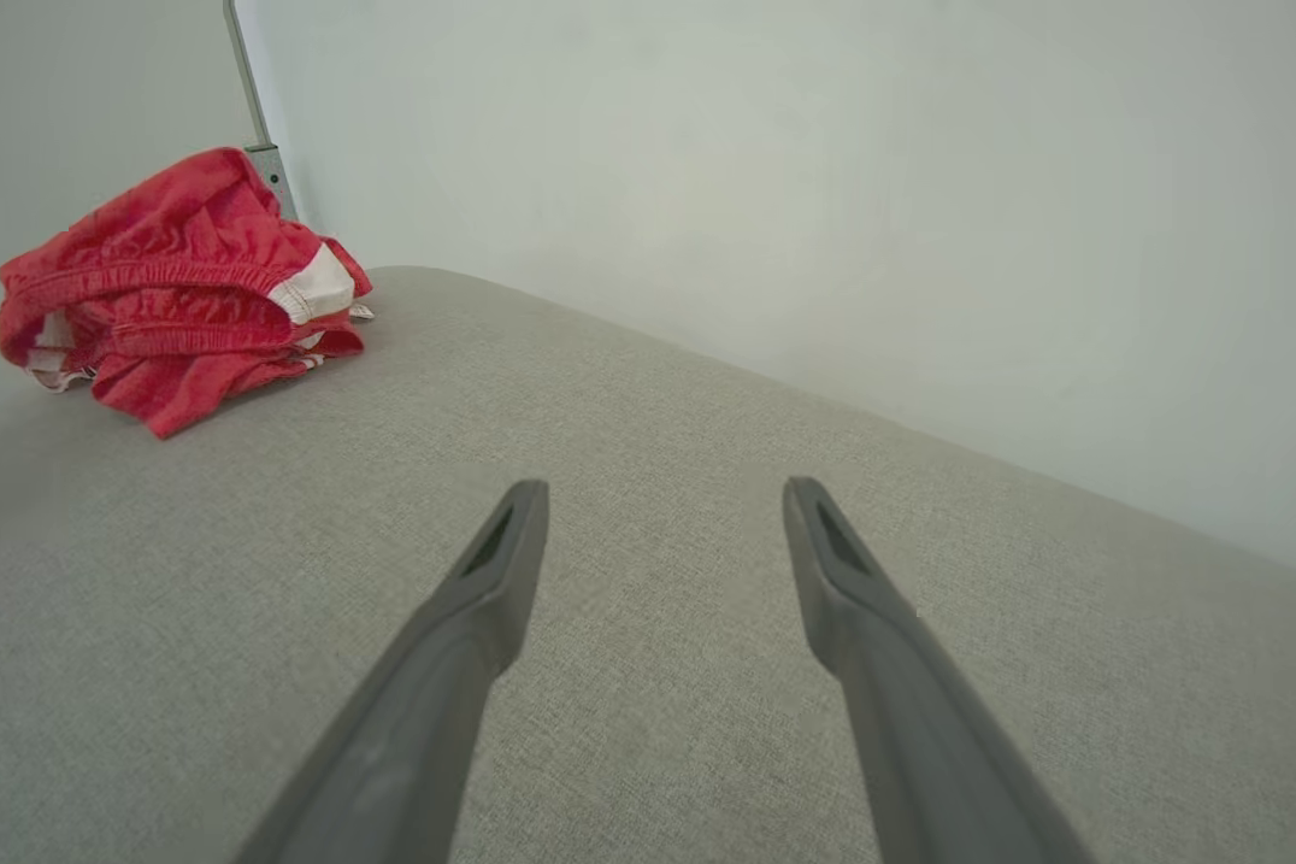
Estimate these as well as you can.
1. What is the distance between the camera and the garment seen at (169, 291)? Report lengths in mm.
314 millimeters from the camera.
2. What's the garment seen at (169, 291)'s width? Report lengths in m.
Maybe 0.124 meters.
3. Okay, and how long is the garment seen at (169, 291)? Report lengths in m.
Roughly 0.198 meters.
